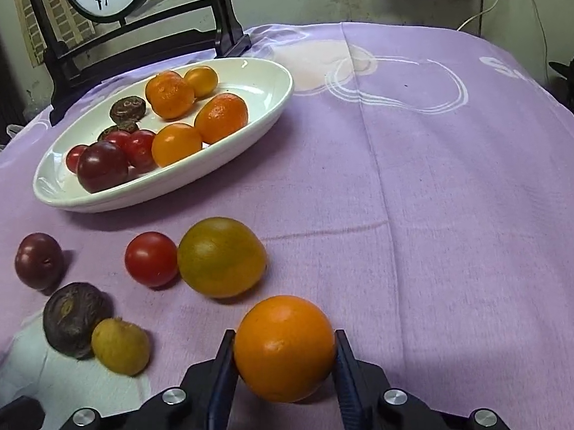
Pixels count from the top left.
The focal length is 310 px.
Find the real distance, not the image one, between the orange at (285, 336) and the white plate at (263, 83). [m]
~0.265 m
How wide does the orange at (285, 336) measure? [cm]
~3.6 cm
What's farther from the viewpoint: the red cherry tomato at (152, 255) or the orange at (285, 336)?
the red cherry tomato
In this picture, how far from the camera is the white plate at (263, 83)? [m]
~0.270 m
